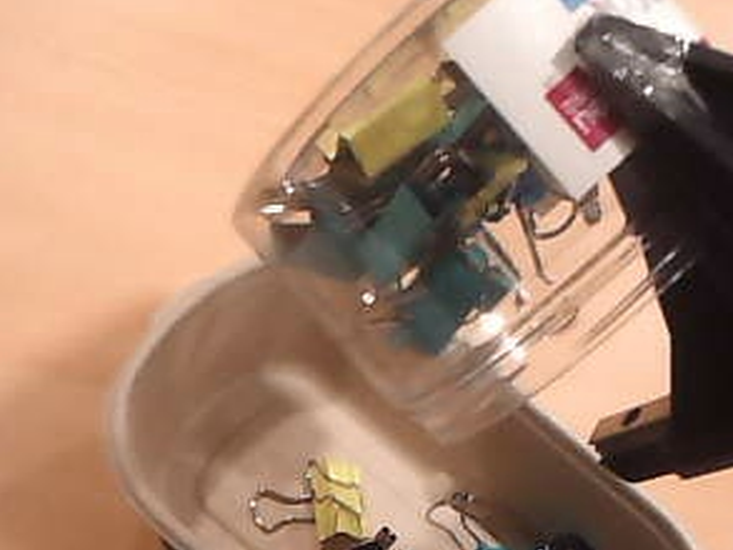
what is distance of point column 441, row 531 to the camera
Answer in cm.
I'd say 37 cm.
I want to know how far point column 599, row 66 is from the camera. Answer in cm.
It's 20 cm away.
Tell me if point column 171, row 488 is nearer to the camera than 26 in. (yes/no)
yes
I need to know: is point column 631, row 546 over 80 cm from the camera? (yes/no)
no
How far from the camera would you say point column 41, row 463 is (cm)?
35 cm, roughly.
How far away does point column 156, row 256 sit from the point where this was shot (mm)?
About 403 mm.
